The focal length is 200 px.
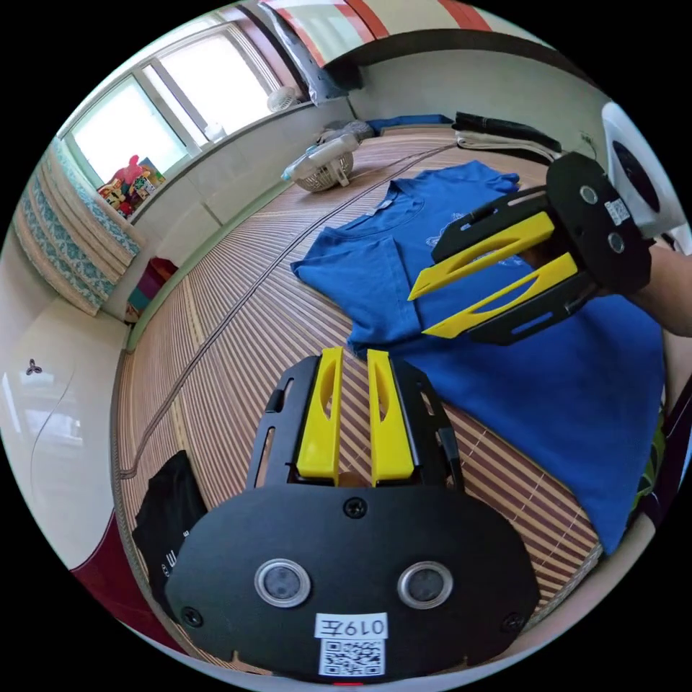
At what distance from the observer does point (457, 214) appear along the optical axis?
17.65 inches

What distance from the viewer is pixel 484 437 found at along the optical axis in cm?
22.9

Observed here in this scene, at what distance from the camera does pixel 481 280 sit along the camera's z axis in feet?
1.099

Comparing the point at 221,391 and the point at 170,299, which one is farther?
the point at 170,299

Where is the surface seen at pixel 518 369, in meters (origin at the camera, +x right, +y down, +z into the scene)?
(0.256, 0.026, 0.244)

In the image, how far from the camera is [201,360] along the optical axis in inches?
22.76

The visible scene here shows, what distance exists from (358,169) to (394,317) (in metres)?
1.254

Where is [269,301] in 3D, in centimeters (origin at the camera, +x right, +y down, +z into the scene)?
(-22.6, -14.4, 54.7)

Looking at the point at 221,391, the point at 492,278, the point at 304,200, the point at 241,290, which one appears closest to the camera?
the point at 492,278

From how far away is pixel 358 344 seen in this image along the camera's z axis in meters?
0.331

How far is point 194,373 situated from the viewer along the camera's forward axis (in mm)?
568

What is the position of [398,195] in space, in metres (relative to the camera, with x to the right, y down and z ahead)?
(0.178, -0.556, 0.588)

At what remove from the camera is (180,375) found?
60.2 cm

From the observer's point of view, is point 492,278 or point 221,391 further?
point 221,391

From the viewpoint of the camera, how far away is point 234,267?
81.2 cm

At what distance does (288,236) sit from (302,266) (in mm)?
328

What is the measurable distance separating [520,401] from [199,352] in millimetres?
868

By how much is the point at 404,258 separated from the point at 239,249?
92.5 centimetres

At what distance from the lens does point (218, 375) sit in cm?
50.3

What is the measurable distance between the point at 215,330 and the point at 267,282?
0.258 metres

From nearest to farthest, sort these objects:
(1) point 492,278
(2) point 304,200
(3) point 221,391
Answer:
1. (1) point 492,278
2. (3) point 221,391
3. (2) point 304,200

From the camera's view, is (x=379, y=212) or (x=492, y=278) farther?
(x=379, y=212)

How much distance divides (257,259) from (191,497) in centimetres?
84.4
